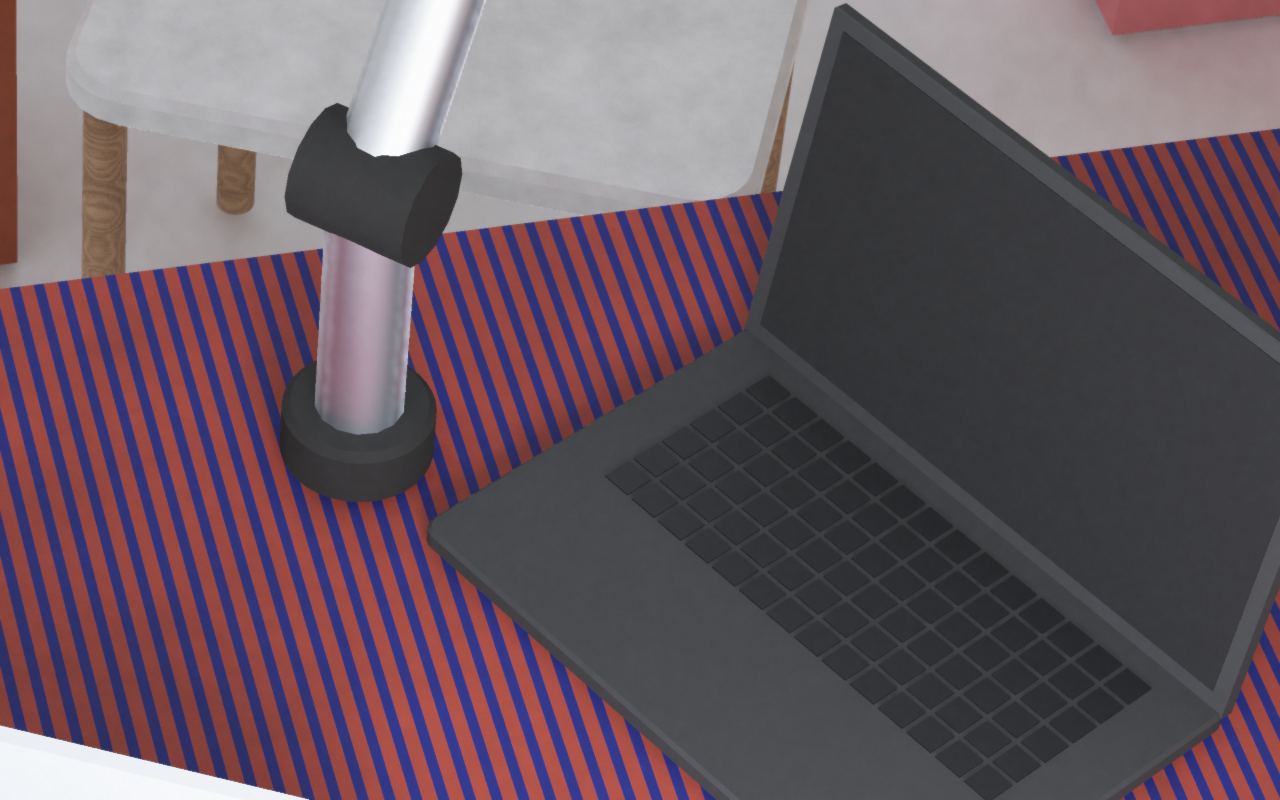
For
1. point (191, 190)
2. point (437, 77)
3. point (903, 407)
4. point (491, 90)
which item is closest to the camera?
point (437, 77)

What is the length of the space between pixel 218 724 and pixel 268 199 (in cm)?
140.4

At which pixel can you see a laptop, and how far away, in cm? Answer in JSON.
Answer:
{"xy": [917, 484], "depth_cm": 245.2}

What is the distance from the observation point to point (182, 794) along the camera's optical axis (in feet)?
7.037

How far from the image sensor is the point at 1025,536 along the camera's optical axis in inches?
95.25

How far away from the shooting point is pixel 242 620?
2.369m

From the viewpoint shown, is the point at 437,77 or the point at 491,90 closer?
the point at 437,77

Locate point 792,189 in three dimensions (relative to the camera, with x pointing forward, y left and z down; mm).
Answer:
(2459, -75, -103)

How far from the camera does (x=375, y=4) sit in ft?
10.366

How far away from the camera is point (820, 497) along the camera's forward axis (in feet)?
8.001

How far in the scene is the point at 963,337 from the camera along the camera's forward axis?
7.890 ft

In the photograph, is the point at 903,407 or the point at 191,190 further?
the point at 191,190

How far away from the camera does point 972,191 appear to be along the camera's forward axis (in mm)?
2368

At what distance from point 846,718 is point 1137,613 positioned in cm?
15.3

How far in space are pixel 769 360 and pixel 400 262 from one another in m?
0.263

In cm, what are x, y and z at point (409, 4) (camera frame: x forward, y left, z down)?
(228.2, 10.5, -18.0)

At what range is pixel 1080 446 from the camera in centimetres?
237.2

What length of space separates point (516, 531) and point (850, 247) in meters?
0.215
